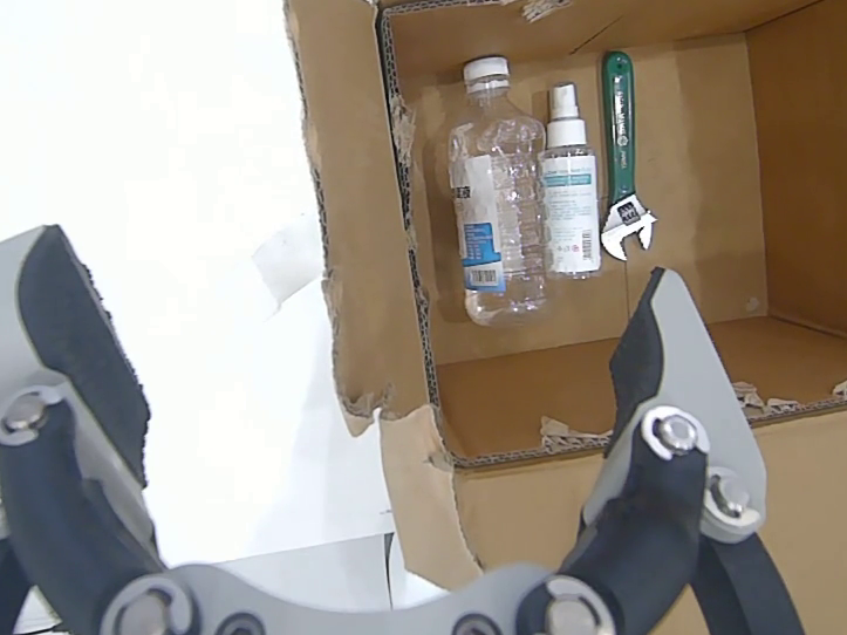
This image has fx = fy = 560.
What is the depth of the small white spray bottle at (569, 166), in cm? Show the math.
Real size: about 14.2 cm
Edge pixels: (566, 83), (573, 277)
Size in the image = sqrt((573 - 566)^2 + (277 - 83)^2) = 194 px
Depth = focal length * real size / size in the image = 560 * 14.2 / 194 = 41.0 cm
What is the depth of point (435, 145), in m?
0.429
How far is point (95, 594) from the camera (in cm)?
6.7
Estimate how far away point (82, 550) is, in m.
0.070
